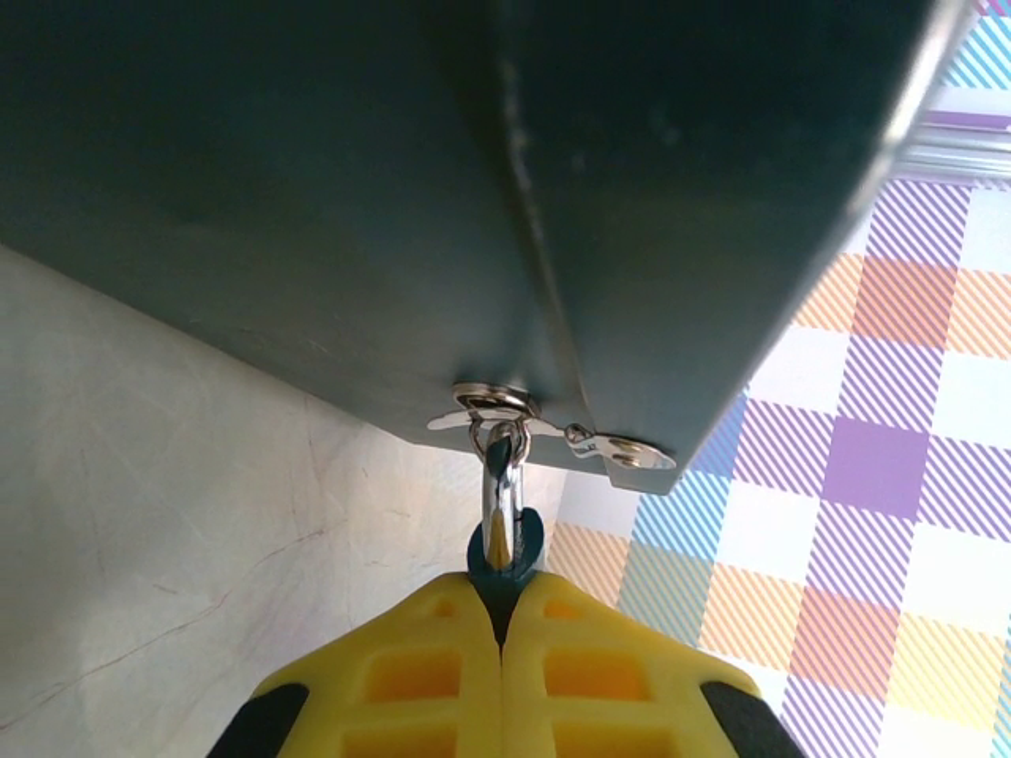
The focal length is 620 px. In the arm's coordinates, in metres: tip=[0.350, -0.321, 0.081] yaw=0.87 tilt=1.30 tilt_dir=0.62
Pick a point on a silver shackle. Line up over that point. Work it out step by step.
Silver shackle: at (503, 471)
Going straight down, the gripper lands at: (162, 525)
Error right in the image ≈ 0.012 m
Error up in the image ≈ 0.018 m
Image right, in the arm's axes = (cos(yaw), sin(yaw)) = (cos(0.87), sin(0.87)) = (0.645, 0.764)
Image up, in the arm's axes = (-sin(yaw), cos(yaw)) = (-0.764, 0.645)
Move = error right * image right + error up * image up = 0.012 * (0.645, 0.764) + 0.018 * (-0.764, 0.645) = (-0.006, 0.021) m
New position = tip + move = (0.350, -0.321) + (-0.006, 0.021) = (0.344, -0.300) m
Length of the move = sqrt((-0.006)^2 + 0.021^2) = 0.022 m
Lined up already (within 0.02 m)? 0.022 >= 0.02, so no
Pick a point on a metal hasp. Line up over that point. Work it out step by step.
Metal hasp: at (503, 408)
Going straight down, the gripper lands at: (162, 525)
Error right in the image ≈ 0.019 m
Error up in the image ≈ 0.024 m
Image right, in the arm's axes = (cos(yaw), sin(yaw)) = (cos(0.87), sin(0.87)) = (0.645, 0.764)
Image up, in the arm's axes = (-sin(yaw), cos(yaw)) = (-0.764, 0.645)
Move = error right * image right + error up * image up = 0.019 * (0.645, 0.764) + 0.024 * (-0.764, 0.645) = (-0.006, 0.030) m
New position = tip + move = (0.350, -0.321) + (-0.006, 0.030) = (0.344, -0.291) m
Length of the move = sqrt((-0.006)^2 + 0.030^2) = 0.031 m
Lined up already (within 0.02 m)? 0.031 >= 0.02, so no
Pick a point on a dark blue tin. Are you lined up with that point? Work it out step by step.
Dark blue tin: at (397, 190)
Going straight down, the gripper lands at: (162, 525)
Error right in the image ≈ -0.006 m (measured parallel to the ground, though from here the point appears right of the landing spot)
Error up in the image ≈ 0.067 m
Image right, in the arm's axes = (cos(yaw), sin(yaw)) = (cos(0.87), sin(0.87)) = (0.645, 0.764)
Image up, in the arm's axes = (-sin(yaw), cos(yaw)) = (-0.764, 0.645)
Move = error right * image right + error up * image up = -0.006 * (0.645, 0.764) + 0.067 * (-0.764, 0.645) = (-0.055, 0.039) m
New position = tip + move = (0.350, -0.321) + (-0.055, 0.039) = (0.295, -0.282) m
Length of the move = sqrt((-0.055)^2 + 0.039^2) = 0.067 m
Lined up (within 0.02 m)? 0.067 >= 0.02, so no
